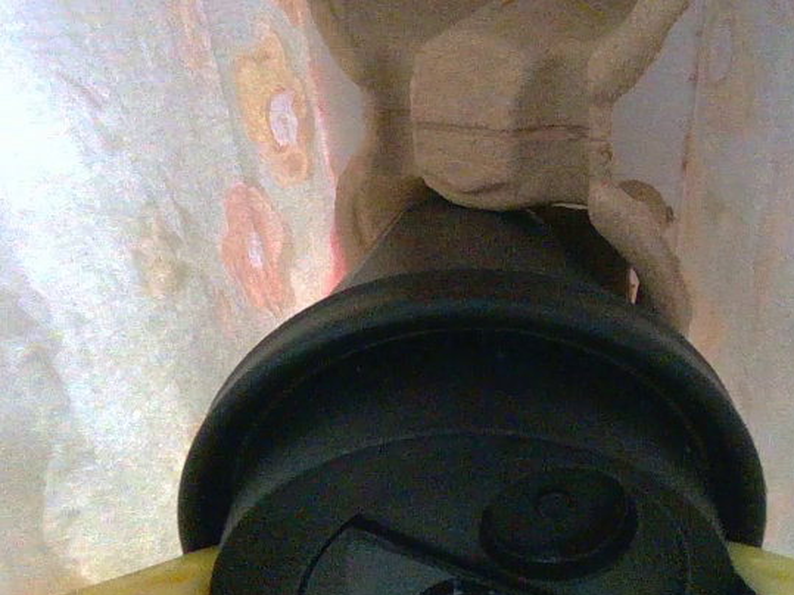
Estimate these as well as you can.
the brown pulp carrier at (508, 96) offset above or below gripper aim (wrist camera) = 7 centimeters up.
up-down alignment to the takeout coffee at (472, 502), tool frame = 3 centimeters up.
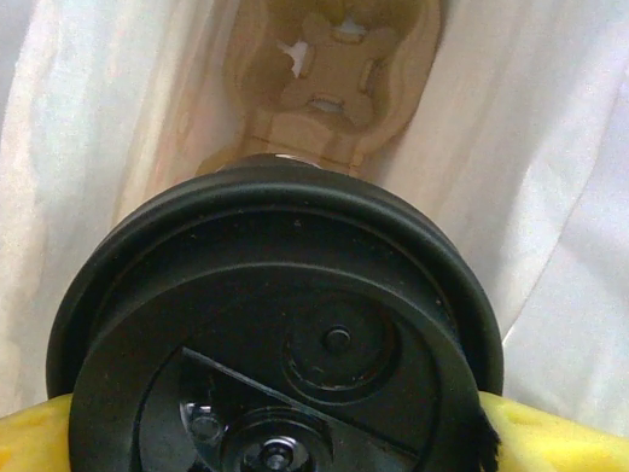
the takeout coffee at (278, 363) offset above or below gripper aim (wrist camera) = 2 centimeters up.
